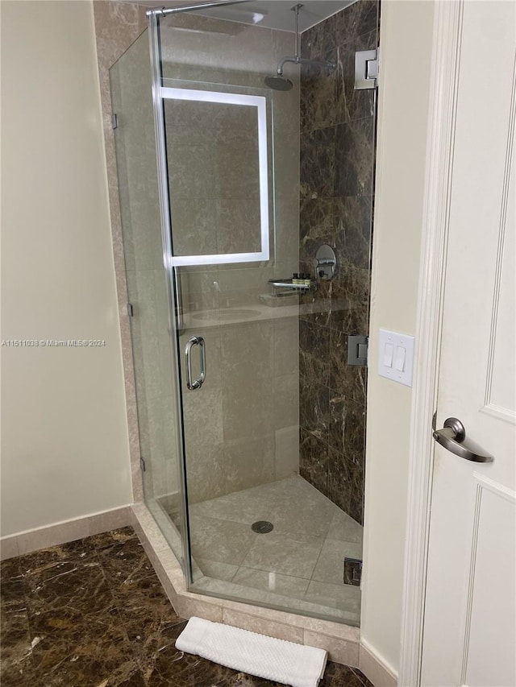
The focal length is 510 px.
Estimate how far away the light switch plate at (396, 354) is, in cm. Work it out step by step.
Edges: (396, 332), (394, 381)
Physical size ≈ 13.4 cm
Size in the image = √((396 − 394)² + (381 − 332)²) = 49 px
Depth = focal length × physical size ÷ size in the image = 510 × 13.4 ÷ 49 = 139.5 cm
